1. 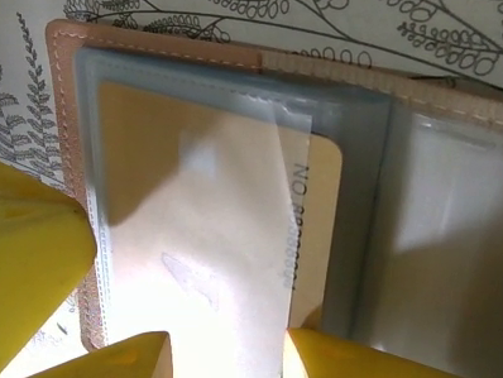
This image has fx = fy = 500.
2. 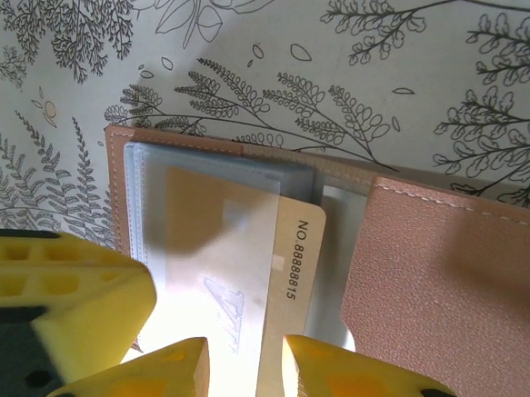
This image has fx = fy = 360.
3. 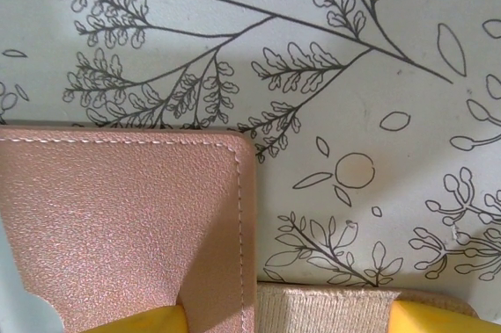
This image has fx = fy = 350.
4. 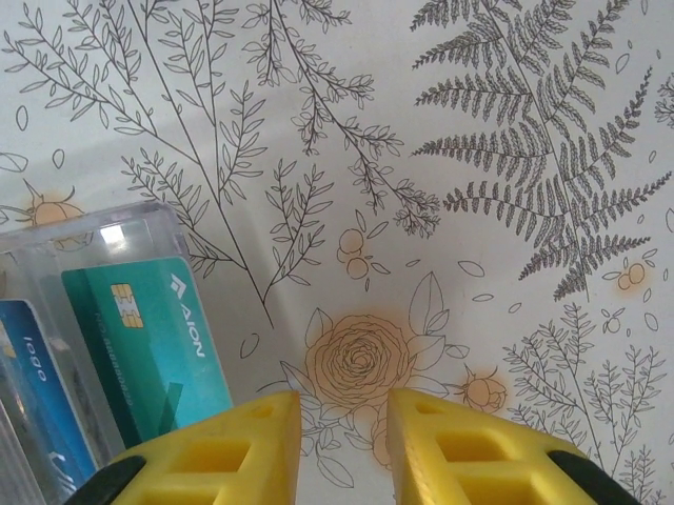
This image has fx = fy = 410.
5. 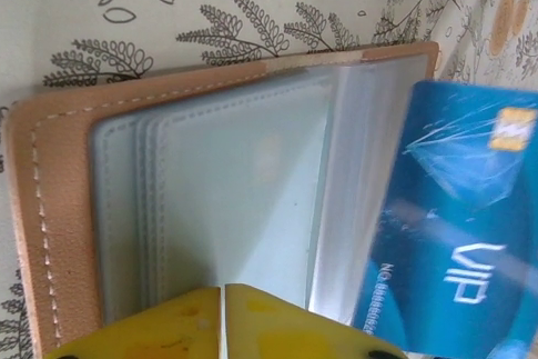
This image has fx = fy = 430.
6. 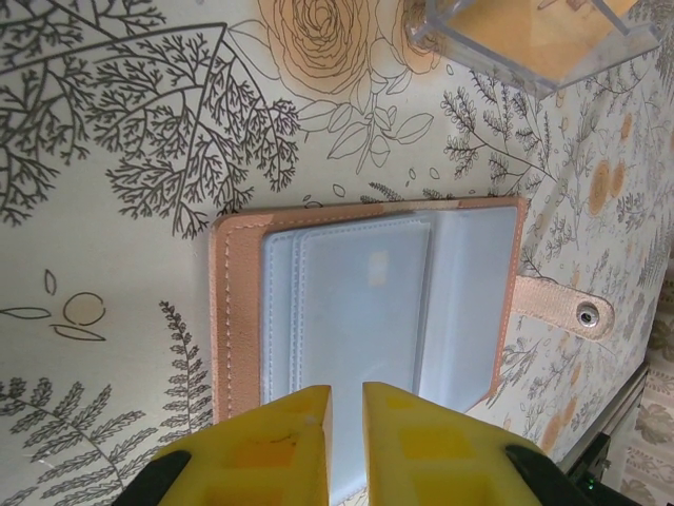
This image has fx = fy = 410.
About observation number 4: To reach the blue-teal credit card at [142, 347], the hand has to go left.
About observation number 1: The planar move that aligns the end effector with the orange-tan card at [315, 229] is 1cm to the right and 3cm up.
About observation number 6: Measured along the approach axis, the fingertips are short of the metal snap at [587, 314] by 9cm.
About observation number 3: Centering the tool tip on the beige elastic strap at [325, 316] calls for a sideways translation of 1cm to the right.
